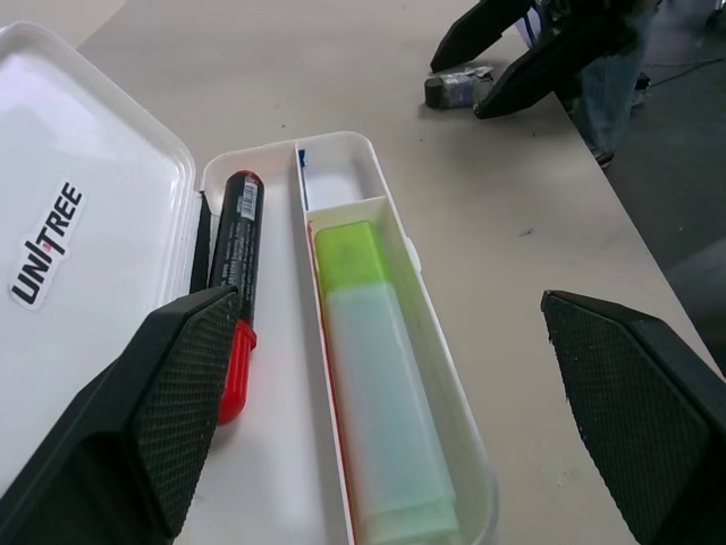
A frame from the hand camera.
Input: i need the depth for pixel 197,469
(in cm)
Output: 7.7cm
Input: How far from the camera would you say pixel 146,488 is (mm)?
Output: 62mm
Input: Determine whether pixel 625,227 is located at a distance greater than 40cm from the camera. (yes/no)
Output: no
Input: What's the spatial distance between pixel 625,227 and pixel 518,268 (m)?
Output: 0.056m
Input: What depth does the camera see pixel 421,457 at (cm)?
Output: 12.2cm
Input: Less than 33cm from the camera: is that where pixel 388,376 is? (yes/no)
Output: yes
